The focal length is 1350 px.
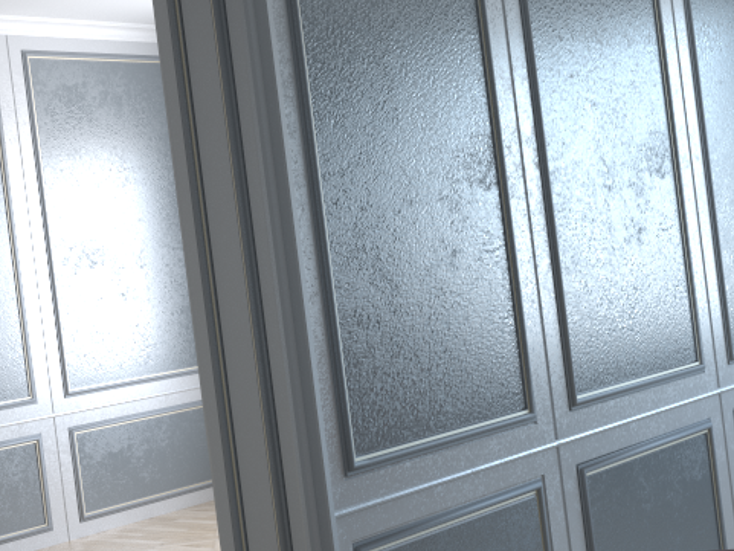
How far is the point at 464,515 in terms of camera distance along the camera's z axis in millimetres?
3549

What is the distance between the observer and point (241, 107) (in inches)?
124

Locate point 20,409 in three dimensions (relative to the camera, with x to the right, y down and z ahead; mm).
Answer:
(-1769, 686, 6815)

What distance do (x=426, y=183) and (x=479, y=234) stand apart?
0.26 meters

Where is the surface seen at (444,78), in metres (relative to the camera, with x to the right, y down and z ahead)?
(0.21, -0.53, 3.67)

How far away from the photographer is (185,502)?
24.9ft

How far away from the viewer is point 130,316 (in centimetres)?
742

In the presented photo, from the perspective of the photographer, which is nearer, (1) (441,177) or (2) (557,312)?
(1) (441,177)

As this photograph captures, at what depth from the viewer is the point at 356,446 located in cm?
326

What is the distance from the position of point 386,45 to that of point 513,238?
27.2 inches

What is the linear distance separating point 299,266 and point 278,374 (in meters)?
0.26

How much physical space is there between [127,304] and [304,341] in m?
4.42

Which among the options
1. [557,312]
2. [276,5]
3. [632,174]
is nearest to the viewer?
[276,5]

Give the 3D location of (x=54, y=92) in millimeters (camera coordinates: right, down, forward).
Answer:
(-1674, -981, 7160)

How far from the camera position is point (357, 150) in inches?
132

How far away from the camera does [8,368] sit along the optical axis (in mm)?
6782

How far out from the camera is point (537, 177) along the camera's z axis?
397 centimetres

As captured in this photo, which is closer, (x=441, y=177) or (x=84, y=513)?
(x=441, y=177)

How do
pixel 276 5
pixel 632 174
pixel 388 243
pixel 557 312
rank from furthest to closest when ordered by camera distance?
pixel 632 174
pixel 557 312
pixel 388 243
pixel 276 5

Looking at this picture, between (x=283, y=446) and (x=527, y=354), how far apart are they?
0.94m

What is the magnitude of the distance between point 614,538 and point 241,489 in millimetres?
1367

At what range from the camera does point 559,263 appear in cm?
398

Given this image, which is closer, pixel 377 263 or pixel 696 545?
pixel 377 263
